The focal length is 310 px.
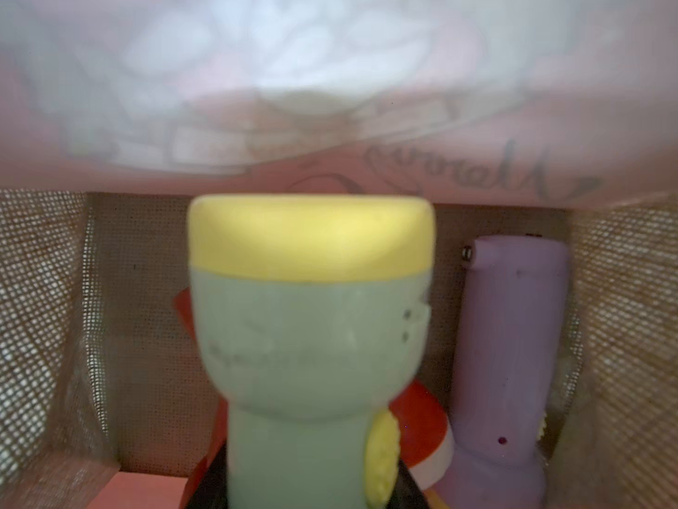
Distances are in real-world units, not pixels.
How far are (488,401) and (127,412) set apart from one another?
18.0cm

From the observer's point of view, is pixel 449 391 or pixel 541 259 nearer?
pixel 541 259

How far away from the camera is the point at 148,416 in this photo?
158 millimetres

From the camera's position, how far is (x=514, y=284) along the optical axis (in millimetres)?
131

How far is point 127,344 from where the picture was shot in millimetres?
153

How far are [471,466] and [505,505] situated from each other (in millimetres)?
16

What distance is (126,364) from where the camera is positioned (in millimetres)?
155

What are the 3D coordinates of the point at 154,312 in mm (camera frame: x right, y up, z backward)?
(-96, -28, -151)

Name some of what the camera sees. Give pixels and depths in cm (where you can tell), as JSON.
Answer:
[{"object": "lilac flashlight", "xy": [507, 358], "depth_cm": 13.1}, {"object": "pale green flashlight", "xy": [310, 344]}]

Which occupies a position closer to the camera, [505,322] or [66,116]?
[66,116]

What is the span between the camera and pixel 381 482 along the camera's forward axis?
0.060 meters

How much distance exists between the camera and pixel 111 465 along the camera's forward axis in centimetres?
15.6

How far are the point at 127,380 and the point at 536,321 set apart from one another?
0.643 feet

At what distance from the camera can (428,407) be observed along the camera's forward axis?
140 mm

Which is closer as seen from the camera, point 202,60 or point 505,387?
point 202,60

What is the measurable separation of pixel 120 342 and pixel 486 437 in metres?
0.179

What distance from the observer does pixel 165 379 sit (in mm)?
156

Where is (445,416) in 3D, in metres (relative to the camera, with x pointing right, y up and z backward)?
(0.046, -0.068, -0.143)
